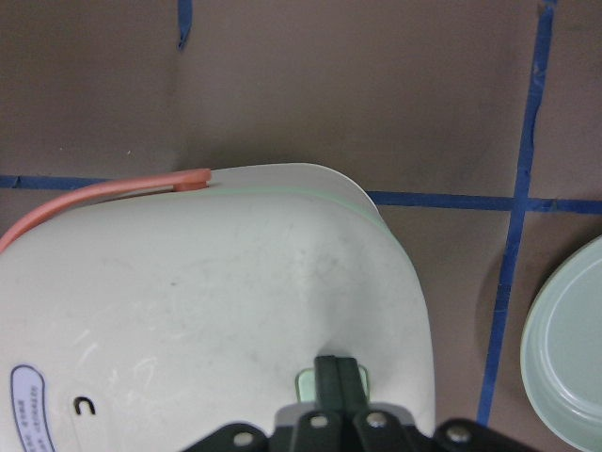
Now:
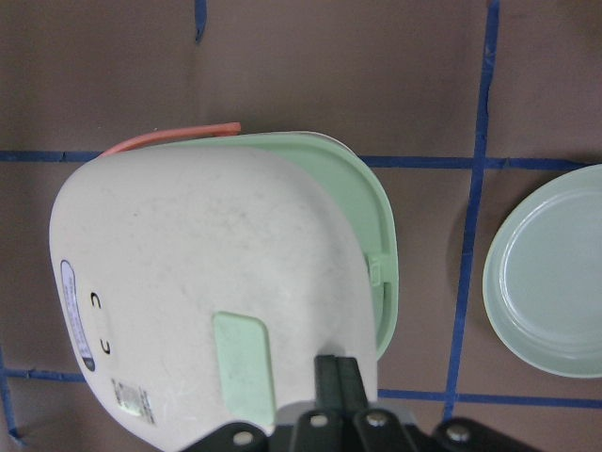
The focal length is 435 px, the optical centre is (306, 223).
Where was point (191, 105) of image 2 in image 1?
[171, 126]
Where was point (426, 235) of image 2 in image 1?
[452, 288]
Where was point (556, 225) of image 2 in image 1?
out of view
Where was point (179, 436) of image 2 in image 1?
out of view
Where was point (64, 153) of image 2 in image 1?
[19, 178]
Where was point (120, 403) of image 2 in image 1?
out of view
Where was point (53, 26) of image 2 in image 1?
[5, 26]
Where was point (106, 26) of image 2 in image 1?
[69, 27]
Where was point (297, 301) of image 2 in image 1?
out of view
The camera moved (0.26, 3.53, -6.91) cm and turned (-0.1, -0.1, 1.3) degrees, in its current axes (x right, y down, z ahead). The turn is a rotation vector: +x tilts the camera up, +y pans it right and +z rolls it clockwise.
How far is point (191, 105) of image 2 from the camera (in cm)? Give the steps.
In image 1: (171, 126)
Lens distortion: small
With the camera's turn undone = (171, 126) rotated by (0.1, 0.1, -1.3) degrees = (170, 128)
Shift in y = 128 − 105 = 23 px
Pixels from centre = 128 − 223 = -95 px
Depth = (focal length × move down − pixels from centre × move ahead) ÷ shift = (435 × 3.53 − (-95) × (-6.91)) ÷ 23 = (1535.55 − 656.45) ÷ 23 = 879.1 ÷ 23 = 38.2 cm
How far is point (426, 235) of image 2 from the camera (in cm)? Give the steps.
In image 1: (452, 288)
Lens distortion: small
With the camera's turn undone = (452, 288) rotated by (0.1, 0.1, -1.3) degrees = (454, 284)
Shift in y = 284 − 235 = 49 px
Pixels from centre = 284 − 223 = 61 px
Depth = (focal length × move down − pixels from centre × move ahead) ÷ shift = (435 × 3.53 − 61 × (-6.91)) ÷ 49 = (1535.55 − (-421.51)) ÷ 49 = 1957.06 ÷ 49 = 39.9 cm
